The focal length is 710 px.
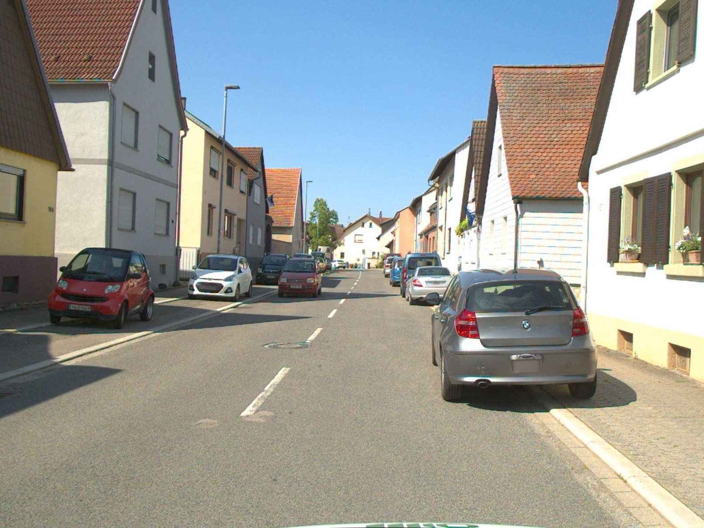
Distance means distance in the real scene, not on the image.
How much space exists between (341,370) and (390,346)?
2.72 metres

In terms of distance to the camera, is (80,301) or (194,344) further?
(80,301)

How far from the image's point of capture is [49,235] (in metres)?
19.1

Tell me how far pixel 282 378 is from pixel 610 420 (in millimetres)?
4294

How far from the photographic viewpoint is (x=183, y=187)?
35.7 meters

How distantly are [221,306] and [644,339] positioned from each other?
1396cm

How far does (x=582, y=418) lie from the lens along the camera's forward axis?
6.92m

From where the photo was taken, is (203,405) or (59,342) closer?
(203,405)

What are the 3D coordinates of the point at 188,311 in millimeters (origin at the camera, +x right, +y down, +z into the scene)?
(-4461, 1243, 19668)

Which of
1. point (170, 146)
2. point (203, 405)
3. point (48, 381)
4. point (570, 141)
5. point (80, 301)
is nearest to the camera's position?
point (203, 405)

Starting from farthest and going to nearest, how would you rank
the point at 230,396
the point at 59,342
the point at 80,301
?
the point at 80,301 → the point at 59,342 → the point at 230,396

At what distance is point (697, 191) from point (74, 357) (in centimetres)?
956

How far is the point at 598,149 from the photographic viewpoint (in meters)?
13.6

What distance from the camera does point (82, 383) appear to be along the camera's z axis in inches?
354

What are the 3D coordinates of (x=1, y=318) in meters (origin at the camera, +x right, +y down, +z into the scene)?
(-7.28, 1.08, 15.11)

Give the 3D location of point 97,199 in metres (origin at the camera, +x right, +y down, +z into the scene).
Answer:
(-8.11, -1.95, 23.01)

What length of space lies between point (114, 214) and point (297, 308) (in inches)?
268

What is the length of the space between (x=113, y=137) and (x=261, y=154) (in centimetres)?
2980

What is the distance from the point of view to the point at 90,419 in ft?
22.7

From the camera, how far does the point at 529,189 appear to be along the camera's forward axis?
2071 cm

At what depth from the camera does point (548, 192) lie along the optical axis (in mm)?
20396

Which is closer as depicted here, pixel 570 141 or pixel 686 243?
pixel 686 243

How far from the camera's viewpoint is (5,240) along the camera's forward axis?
17.0 m
